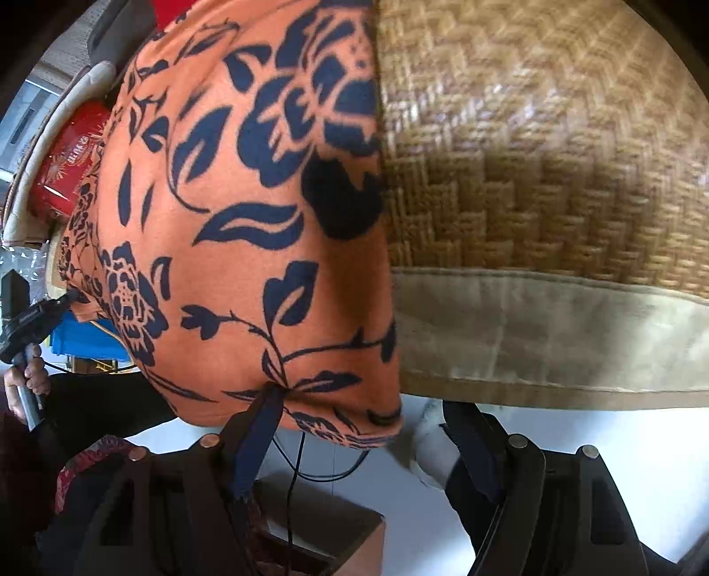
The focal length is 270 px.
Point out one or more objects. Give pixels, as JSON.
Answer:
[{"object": "mat", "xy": [554, 145]}]

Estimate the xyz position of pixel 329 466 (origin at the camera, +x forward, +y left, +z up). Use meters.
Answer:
(0.432, 0.057, -0.299)

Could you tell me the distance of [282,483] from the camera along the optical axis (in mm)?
461

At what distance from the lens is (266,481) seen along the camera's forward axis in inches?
18.79

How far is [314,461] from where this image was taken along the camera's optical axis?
17.55 inches

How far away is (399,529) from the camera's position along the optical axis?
1.140 feet

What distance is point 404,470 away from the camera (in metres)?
0.381

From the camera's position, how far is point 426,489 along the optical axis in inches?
14.02

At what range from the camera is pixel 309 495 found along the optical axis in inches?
16.98

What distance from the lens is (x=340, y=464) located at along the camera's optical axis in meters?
0.425
